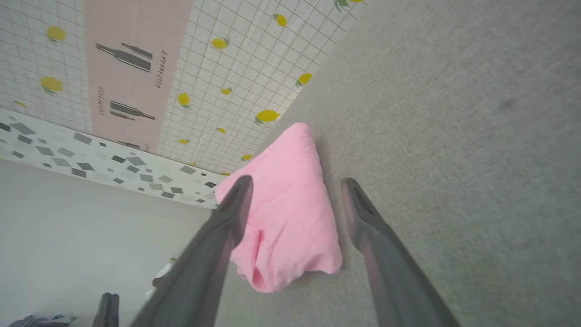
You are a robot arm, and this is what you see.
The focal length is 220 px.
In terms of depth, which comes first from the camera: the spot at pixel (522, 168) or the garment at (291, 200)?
the spot at pixel (522, 168)
